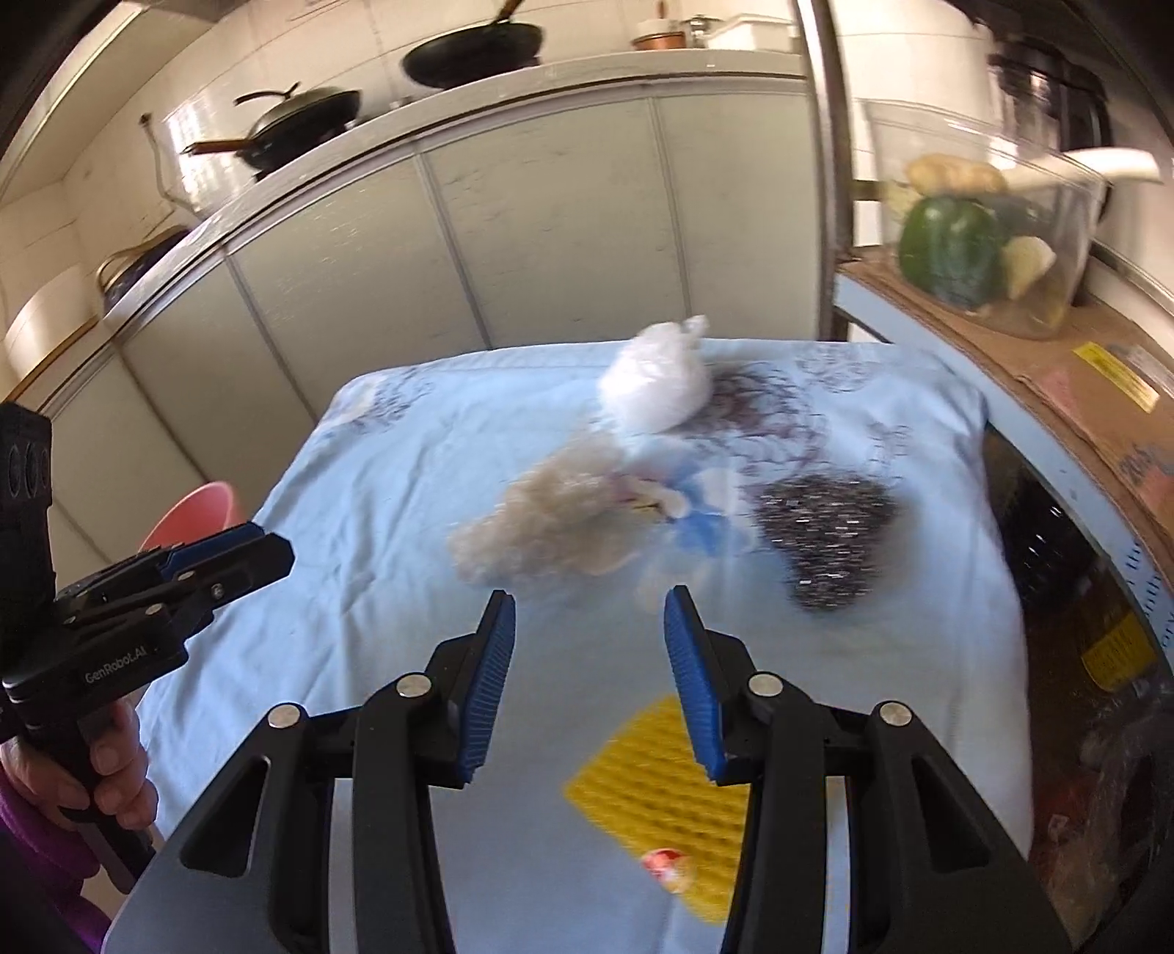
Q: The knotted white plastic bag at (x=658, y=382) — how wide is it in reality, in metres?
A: approx. 0.064 metres
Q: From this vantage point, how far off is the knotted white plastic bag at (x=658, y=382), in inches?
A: approx. 9.3 inches
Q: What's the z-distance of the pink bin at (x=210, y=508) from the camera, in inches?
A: approx. 14.7 inches
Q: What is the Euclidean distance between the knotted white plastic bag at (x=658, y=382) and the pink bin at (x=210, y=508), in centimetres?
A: approx. 48.8 centimetres
